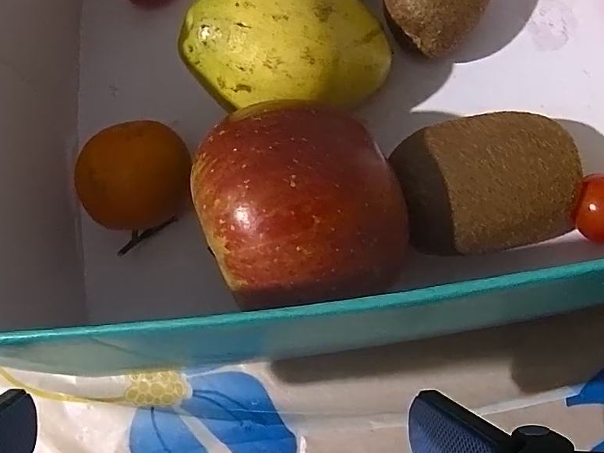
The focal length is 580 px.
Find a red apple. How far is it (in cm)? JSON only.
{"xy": [298, 202], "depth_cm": 13.9}
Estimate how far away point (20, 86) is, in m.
0.192
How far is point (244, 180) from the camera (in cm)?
14.4
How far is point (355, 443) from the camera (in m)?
0.188
